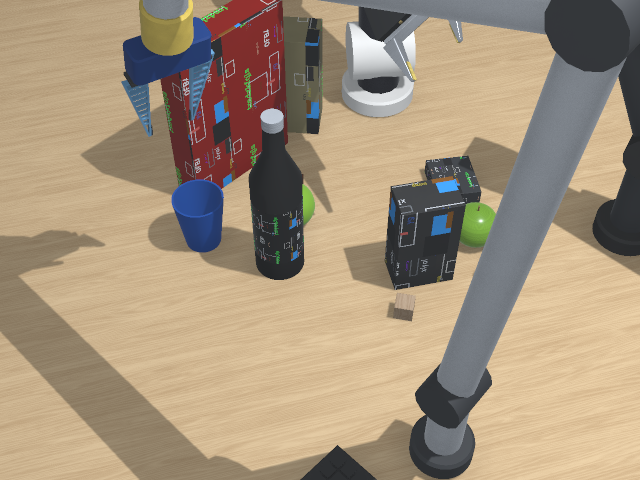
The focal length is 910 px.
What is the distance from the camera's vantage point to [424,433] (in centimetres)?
118.6

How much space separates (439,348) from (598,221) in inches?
13.58

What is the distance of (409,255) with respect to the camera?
4.347 ft

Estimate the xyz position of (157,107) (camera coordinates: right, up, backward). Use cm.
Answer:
(-29.7, 24.2, -165.7)

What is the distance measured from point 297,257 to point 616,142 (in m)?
0.63

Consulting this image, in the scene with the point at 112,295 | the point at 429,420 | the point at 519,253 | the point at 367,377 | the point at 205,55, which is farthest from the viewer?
the point at 112,295

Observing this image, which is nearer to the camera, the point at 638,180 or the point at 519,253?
the point at 519,253

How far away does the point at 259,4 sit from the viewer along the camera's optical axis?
1363 mm

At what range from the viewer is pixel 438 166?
151.6 cm

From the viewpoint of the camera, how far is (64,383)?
1277mm

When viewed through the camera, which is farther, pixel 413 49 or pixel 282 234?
pixel 413 49

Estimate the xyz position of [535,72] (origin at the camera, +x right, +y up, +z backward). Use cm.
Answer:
(40.9, 31.8, -172.0)

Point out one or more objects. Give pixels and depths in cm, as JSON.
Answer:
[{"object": "block", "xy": [404, 307], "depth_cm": 132.7}]

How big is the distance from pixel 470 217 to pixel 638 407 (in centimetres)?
36.7

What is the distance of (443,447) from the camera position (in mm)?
1149

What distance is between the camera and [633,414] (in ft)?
4.08

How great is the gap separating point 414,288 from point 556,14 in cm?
79.5

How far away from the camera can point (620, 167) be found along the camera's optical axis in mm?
1554
